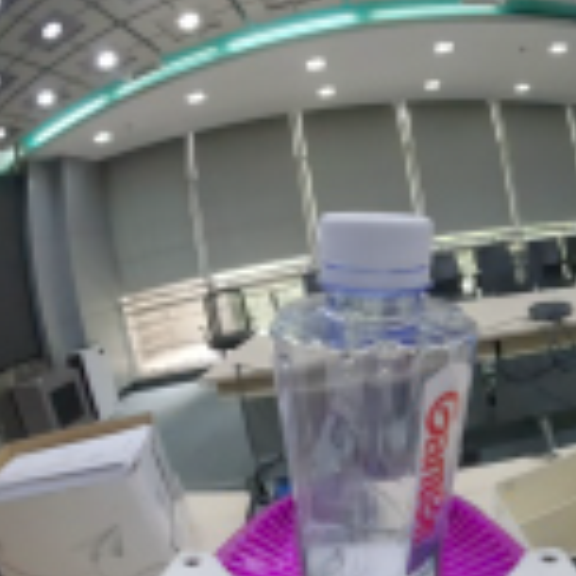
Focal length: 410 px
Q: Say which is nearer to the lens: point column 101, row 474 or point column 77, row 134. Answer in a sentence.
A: Depth-wise, of point column 101, row 474 and point column 77, row 134, the nearer is point column 101, row 474.
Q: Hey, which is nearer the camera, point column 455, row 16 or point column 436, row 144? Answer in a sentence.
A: For point column 455, row 16 versus point column 436, row 144, closer to the camera is point column 455, row 16.
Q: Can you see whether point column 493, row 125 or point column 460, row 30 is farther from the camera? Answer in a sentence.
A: Of point column 493, row 125 and point column 460, row 30, the camera is farther from point column 493, row 125.
